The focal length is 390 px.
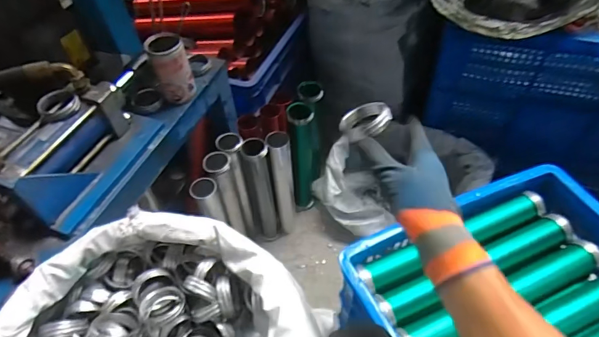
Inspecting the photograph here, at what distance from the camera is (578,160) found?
1.049m

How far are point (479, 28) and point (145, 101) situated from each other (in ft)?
2.177

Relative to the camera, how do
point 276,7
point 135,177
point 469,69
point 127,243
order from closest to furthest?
1. point 127,243
2. point 135,177
3. point 469,69
4. point 276,7

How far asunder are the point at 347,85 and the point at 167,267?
2.653ft

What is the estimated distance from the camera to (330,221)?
111.6cm

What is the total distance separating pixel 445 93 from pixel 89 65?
82.7cm

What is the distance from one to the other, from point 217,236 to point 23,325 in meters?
0.251

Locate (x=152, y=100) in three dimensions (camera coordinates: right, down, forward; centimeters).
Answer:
(-27.8, -12.8, 73.6)

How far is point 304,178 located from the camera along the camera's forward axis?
107.0 centimetres

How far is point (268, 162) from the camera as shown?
2.906ft

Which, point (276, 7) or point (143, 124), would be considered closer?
point (143, 124)

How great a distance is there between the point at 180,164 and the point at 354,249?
24.10 inches

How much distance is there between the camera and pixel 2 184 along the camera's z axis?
18.76 inches

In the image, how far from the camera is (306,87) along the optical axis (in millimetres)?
943

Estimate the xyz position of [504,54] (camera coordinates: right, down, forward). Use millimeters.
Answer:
(454, -253, 907)

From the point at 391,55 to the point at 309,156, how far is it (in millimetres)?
352

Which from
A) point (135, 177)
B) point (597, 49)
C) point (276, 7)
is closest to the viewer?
point (135, 177)

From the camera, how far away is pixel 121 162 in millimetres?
619

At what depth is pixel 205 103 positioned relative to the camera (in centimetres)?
78.3

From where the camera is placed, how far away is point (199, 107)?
2.524 ft

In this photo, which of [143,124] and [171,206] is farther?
[171,206]

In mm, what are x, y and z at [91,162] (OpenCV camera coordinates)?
(-330, -9, 610)
